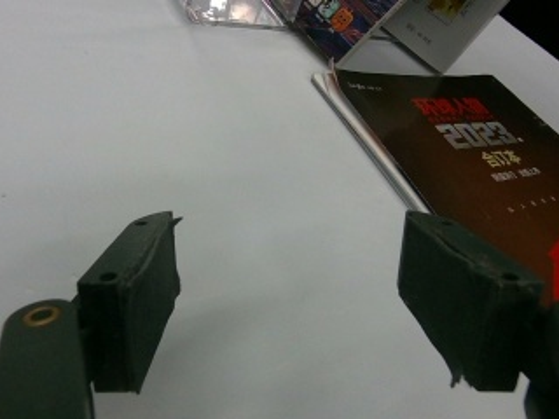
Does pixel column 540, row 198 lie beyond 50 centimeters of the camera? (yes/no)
no

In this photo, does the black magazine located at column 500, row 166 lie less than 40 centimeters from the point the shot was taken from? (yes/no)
yes

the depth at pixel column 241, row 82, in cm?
22.2 centimeters

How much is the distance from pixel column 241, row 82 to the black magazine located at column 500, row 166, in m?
0.177 meters

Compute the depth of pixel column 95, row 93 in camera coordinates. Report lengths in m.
0.175 meters

